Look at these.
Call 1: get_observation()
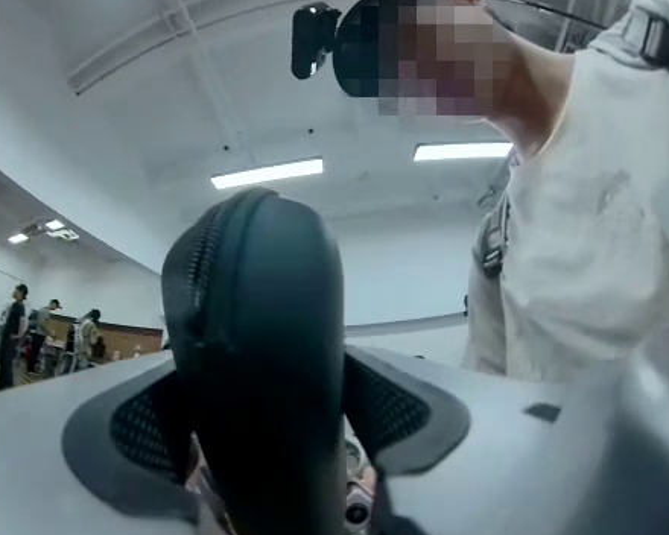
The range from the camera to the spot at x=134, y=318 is 3.03 metres.
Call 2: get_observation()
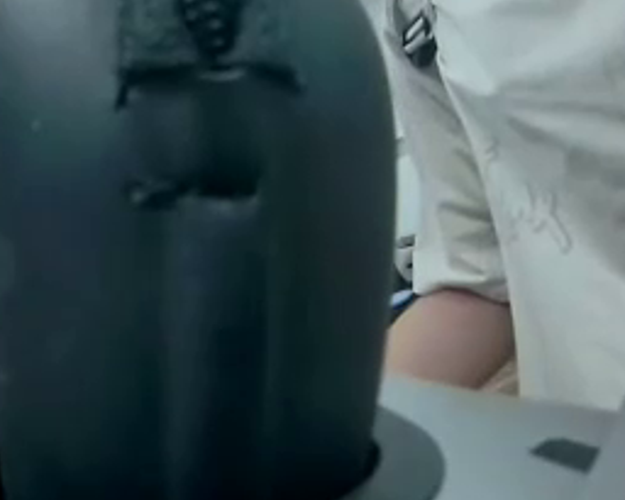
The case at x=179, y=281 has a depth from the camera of 0.05 metres.
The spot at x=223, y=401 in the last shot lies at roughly 0.05 metres from the camera.
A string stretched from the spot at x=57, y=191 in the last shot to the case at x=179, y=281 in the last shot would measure 0.02 metres.
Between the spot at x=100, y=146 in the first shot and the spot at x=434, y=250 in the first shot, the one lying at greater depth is the spot at x=434, y=250 in the first shot.
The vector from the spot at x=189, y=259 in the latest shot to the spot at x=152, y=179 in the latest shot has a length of 0.01 metres.
